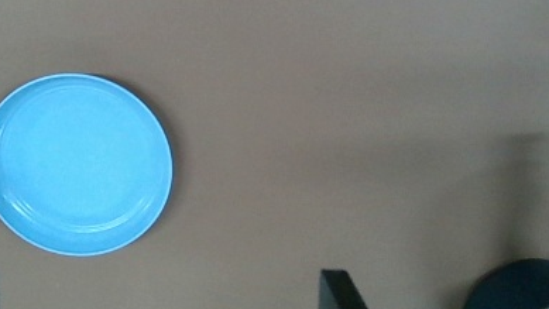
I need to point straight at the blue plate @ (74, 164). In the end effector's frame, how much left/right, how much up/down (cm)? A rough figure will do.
left 12; down 7

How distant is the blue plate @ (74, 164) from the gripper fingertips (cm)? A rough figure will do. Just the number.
43

